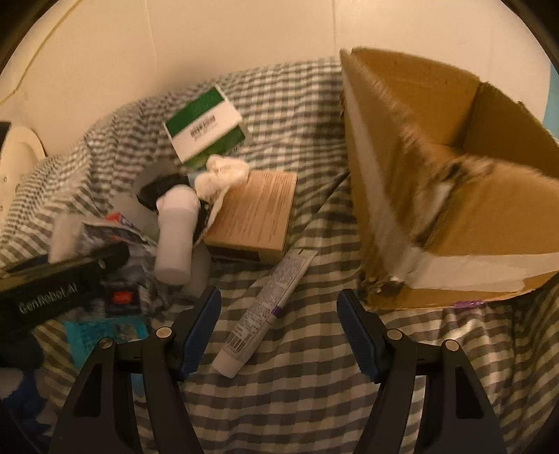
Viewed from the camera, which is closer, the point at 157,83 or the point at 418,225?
the point at 418,225

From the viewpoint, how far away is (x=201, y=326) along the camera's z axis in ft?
0.250

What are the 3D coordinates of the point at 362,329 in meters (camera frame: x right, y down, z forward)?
(0.034, 0.038, 0.076)

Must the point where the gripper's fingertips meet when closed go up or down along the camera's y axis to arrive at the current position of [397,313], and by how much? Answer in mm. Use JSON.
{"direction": "down", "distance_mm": 23}

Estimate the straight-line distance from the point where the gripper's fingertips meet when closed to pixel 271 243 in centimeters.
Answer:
5.0

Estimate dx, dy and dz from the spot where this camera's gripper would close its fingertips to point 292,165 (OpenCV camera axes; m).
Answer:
(0.014, -0.117, 0.109)

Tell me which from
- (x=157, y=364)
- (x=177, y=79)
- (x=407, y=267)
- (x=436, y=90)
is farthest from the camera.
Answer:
(x=177, y=79)

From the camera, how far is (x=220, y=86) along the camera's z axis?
0.266m

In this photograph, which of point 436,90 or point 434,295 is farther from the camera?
point 436,90

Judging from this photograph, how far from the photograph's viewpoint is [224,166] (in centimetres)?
19.5

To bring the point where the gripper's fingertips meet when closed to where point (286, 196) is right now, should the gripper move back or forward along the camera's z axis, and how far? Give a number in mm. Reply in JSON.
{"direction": "forward", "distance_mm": 64}

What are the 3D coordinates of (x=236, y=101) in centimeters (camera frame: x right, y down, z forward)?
(-6.3, -19.5, 26.3)

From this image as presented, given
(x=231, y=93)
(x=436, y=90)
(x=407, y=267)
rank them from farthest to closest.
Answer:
(x=231, y=93), (x=436, y=90), (x=407, y=267)

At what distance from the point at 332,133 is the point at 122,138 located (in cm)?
35.1

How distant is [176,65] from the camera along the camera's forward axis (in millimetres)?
298

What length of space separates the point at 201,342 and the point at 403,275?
0.097m

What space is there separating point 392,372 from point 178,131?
29.0 centimetres

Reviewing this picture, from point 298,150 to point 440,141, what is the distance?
8.72 inches

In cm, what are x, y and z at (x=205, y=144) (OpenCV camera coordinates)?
(-8.7, -10.6, 22.5)

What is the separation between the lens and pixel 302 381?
112 millimetres

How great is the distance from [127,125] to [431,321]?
49.8 cm

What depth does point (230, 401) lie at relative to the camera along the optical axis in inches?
4.31

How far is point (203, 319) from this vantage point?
0.259 ft

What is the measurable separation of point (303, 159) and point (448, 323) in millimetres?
225

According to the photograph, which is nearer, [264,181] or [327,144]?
[264,181]

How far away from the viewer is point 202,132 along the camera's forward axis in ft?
0.725

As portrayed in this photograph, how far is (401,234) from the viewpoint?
82mm
